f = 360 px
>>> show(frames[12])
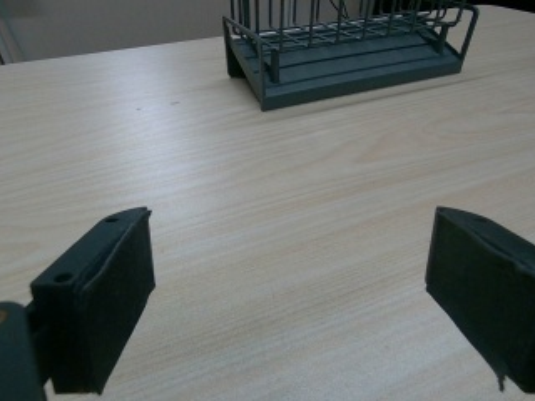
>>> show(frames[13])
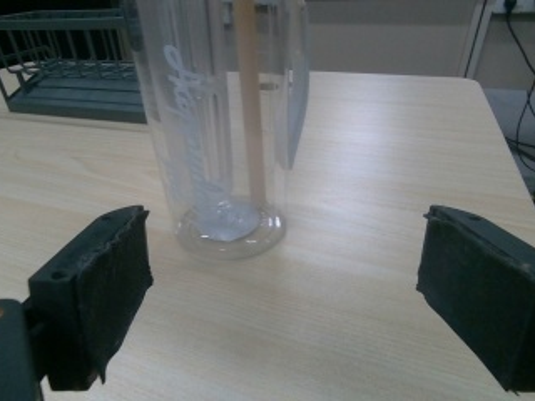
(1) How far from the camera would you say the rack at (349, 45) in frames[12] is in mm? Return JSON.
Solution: {"estimate_mm": 373}
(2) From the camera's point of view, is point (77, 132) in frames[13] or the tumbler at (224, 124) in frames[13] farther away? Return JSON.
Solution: {"estimate": "point (77, 132) in frames[13]"}
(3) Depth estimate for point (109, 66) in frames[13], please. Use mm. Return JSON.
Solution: {"estimate_mm": 448}
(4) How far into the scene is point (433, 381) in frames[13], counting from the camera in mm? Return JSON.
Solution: {"estimate_mm": 148}
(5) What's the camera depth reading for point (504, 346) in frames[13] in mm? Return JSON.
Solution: {"estimate_mm": 73}
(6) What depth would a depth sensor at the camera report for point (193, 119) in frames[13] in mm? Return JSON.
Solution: {"estimate_mm": 168}
